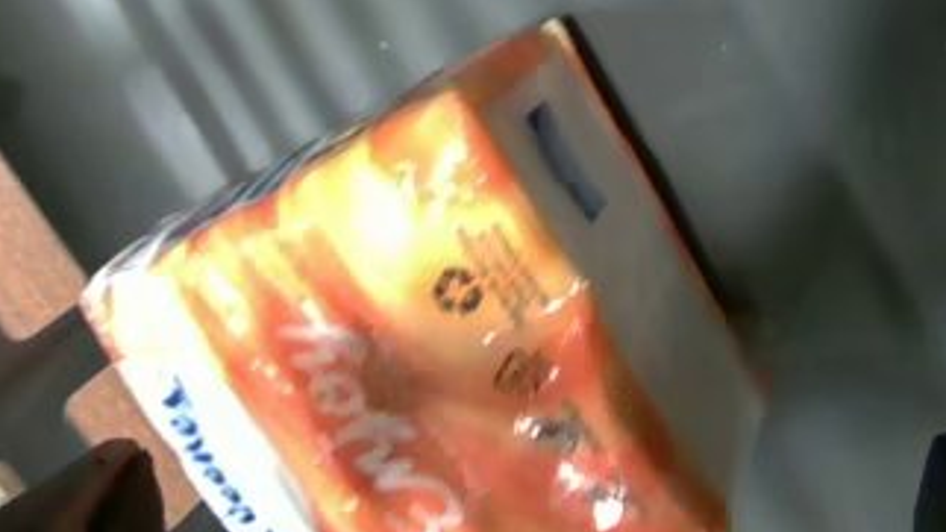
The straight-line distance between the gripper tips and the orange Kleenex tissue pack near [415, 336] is 2cm.
